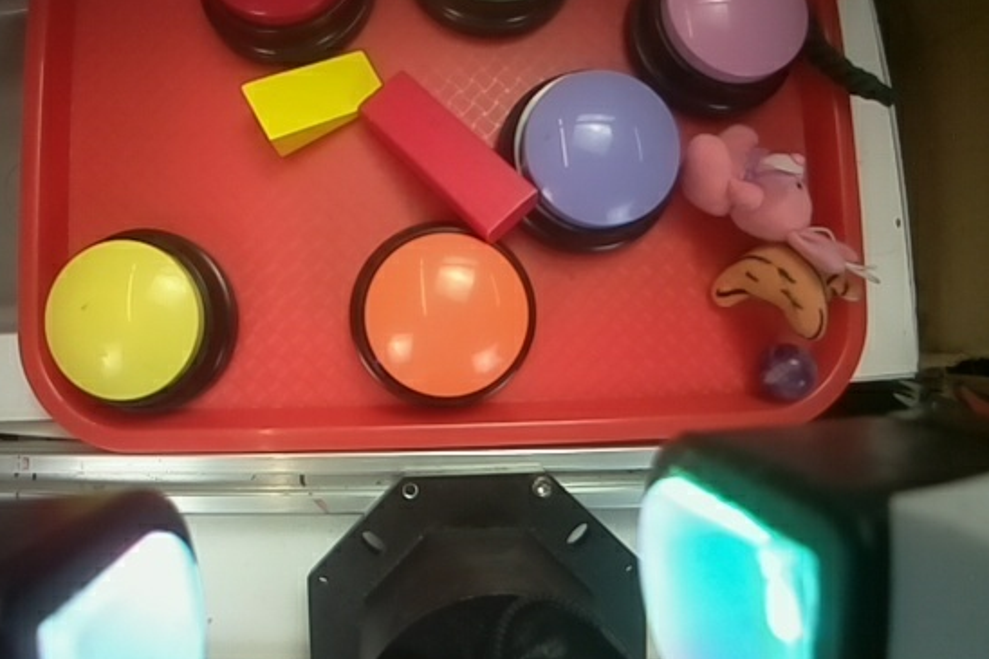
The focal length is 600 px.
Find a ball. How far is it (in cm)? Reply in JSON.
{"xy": [787, 369], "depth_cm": 27.8}
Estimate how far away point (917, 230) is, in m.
0.307
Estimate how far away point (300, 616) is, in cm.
29.1
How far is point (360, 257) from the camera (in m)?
0.299
